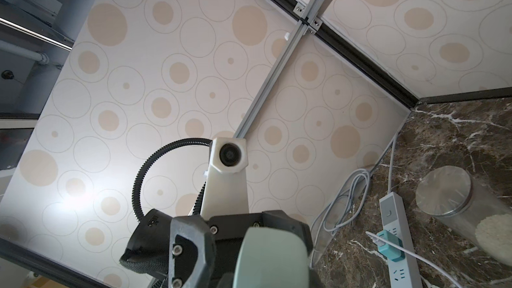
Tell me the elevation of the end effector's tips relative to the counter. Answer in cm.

37.3

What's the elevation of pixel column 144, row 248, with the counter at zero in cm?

44.3

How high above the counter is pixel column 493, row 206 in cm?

10.5

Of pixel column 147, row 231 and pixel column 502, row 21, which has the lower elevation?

pixel column 502, row 21

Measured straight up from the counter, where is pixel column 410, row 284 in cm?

3.1

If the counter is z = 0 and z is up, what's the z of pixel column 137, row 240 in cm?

45.3

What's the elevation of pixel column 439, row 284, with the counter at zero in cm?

0.0

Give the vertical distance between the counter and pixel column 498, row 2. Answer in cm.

15.6

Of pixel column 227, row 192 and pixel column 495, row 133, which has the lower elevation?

pixel column 495, row 133

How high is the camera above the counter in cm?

41.5

